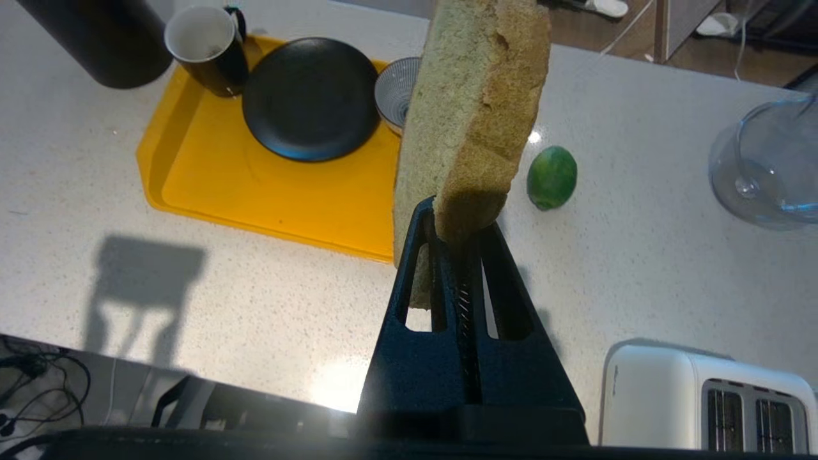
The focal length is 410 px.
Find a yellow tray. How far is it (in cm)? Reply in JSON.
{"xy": [217, 179], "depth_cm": 57.8}
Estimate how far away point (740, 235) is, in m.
0.58
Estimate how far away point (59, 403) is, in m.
1.27
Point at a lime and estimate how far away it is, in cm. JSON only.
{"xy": [552, 170], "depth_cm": 53.3}
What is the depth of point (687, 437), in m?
0.35
